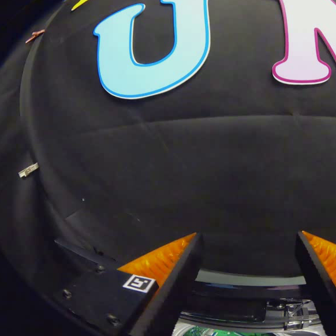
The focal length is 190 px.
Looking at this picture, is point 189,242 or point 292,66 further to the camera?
point 292,66

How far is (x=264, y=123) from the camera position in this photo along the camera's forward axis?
313 millimetres

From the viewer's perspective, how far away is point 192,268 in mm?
118

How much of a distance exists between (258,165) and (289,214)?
192 mm

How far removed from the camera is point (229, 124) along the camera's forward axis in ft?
1.12

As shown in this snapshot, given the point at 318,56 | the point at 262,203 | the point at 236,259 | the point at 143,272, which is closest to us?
the point at 143,272

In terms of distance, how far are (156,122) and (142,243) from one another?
56.4cm

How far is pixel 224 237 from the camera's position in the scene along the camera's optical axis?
53.0cm

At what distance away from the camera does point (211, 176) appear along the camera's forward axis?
422mm

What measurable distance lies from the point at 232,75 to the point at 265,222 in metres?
0.42

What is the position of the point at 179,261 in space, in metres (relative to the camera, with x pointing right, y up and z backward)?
(0.001, -0.069, -0.111)

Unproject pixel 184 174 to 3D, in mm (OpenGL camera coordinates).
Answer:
(38, -18, -446)

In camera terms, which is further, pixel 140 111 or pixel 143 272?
pixel 140 111

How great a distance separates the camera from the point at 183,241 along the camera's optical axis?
0.14m

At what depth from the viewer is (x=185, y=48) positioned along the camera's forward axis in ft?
0.97

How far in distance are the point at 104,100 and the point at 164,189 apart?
0.978ft

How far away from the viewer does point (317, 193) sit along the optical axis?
0.34m
